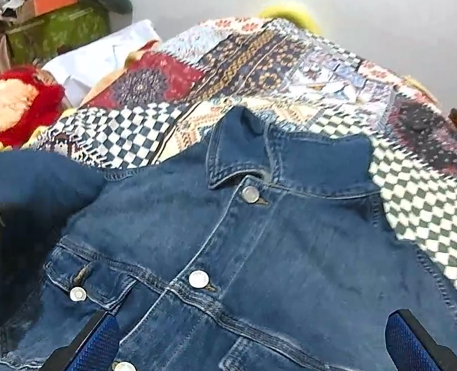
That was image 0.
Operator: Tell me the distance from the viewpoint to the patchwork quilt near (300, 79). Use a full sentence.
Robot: Measured from the camera, the patchwork quilt near (300, 79) is 59.1 cm away.
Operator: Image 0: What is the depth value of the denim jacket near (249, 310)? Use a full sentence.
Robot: The depth of the denim jacket near (249, 310) is 24.7 cm.
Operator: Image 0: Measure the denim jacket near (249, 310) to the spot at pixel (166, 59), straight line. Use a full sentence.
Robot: The real-world distance between the denim jacket near (249, 310) and the spot at pixel (166, 59) is approximately 55.6 cm.
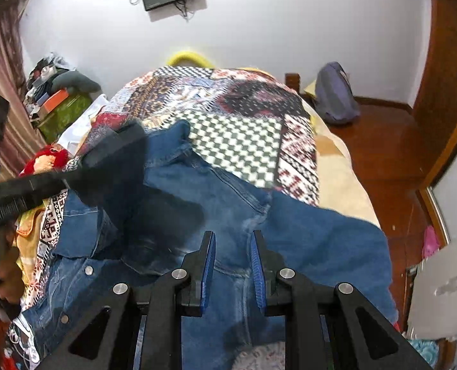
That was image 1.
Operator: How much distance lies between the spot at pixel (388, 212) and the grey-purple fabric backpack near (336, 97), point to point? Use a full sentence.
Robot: A string stretched from the spot at pixel (388, 212) to the grey-purple fabric backpack near (336, 97) would measure 86.0 cm.
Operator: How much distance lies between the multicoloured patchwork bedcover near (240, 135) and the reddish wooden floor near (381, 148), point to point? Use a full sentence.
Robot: The distance from the multicoloured patchwork bedcover near (240, 135) to the reddish wooden floor near (381, 148) is 122.5 cm.
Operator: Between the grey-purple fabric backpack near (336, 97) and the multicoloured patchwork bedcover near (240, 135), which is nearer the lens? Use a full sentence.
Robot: Depth-wise, of the multicoloured patchwork bedcover near (240, 135) and the grey-purple fabric backpack near (336, 97), the nearer is the multicoloured patchwork bedcover.
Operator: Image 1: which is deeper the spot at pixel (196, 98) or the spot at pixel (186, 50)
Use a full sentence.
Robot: From the camera's viewpoint, the farther of the spot at pixel (196, 98) and the spot at pixel (186, 50) is the spot at pixel (186, 50).
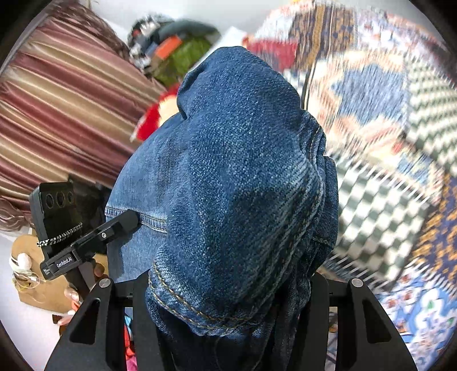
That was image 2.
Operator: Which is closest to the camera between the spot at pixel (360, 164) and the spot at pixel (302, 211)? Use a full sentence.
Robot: Depth-wise, of the spot at pixel (360, 164) and the spot at pixel (302, 211), the nearer is the spot at pixel (302, 211).
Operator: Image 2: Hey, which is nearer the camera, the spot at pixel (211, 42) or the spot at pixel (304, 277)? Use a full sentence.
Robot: The nearer to the camera, of the spot at pixel (211, 42) and the spot at pixel (304, 277), is the spot at pixel (304, 277).
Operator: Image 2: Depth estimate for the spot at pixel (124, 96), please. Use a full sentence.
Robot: The camera's distance to the spot at pixel (124, 96) comes out to 125.0 cm.
